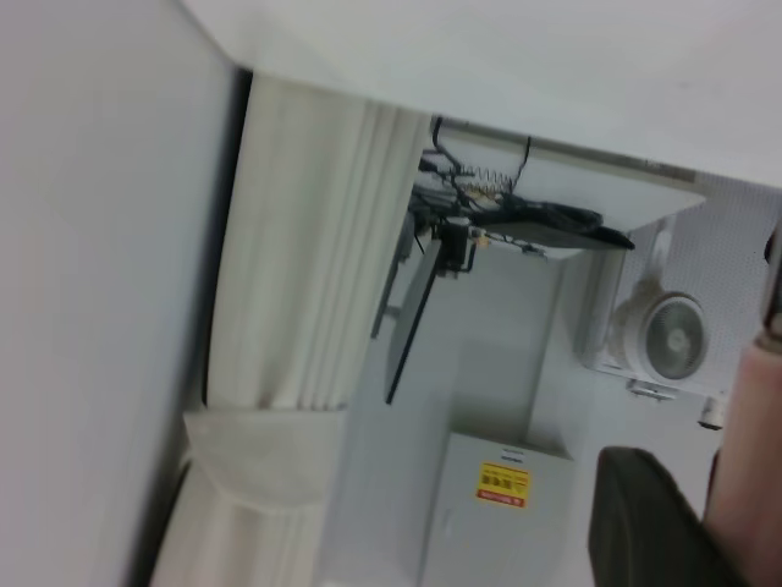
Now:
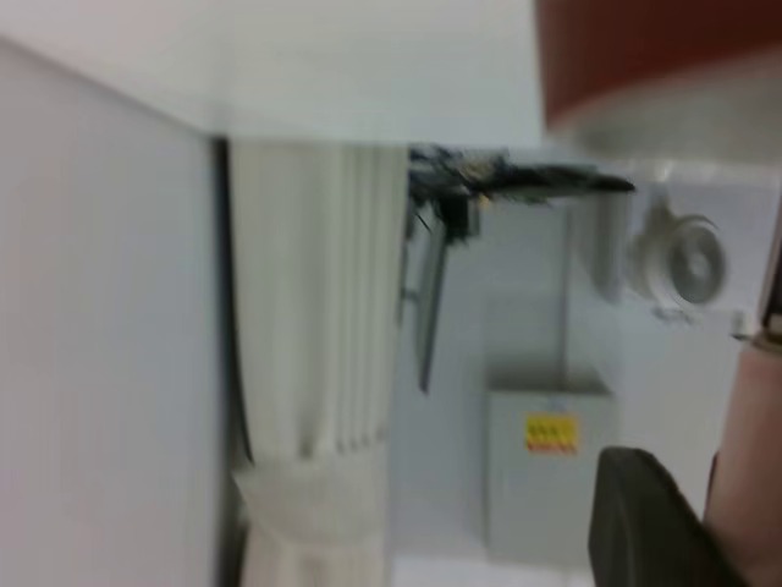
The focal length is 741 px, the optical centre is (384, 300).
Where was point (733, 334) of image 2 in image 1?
[702, 422]
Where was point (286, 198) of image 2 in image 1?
[297, 143]
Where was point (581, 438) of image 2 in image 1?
[532, 494]
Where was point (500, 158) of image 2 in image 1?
[510, 186]
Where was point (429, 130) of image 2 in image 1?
[454, 91]
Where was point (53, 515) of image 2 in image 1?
out of view
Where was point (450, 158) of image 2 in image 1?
[461, 175]
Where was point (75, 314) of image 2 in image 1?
[67, 175]
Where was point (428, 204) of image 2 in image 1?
[427, 229]
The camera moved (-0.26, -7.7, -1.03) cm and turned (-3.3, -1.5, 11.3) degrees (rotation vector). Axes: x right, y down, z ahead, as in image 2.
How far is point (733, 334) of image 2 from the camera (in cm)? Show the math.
In image 1: (702, 422)
Lens distortion: small
With the camera's turn undone = (702, 422) rotated by (3.3, 1.5, -11.3) degrees = (737, 313)
Parallax in y = 313 - 334 = -21 px
Pixels from centre = 313 - 300 = 13 px
Depth = (focal length * move down - pixels from centre * move ahead) / parallax = (741 * (-7.7) - 13 * (-1.03)) / (-21) = (-5705.7 - (-13.39)) / (-21) = -5692.31 / (-21) = 271.1 cm
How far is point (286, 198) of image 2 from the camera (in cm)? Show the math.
In image 1: (297, 143)
Lens distortion: small
With the camera's turn undone = (297, 143) rotated by (3.3, 1.5, -11.3) degrees = (282, 117)
Parallax in y = 117 - 198 = -81 px
Pixels from centre = 117 - 300 = -183 px
Depth = (focal length * move down - pixels from centre * move ahead) / parallax = (741 * (-7.7) - (-183) * (-1.03)) / (-81) = (-5705.7 - 188.49) / (-81) = -5894.19 / (-81) = 72.8 cm
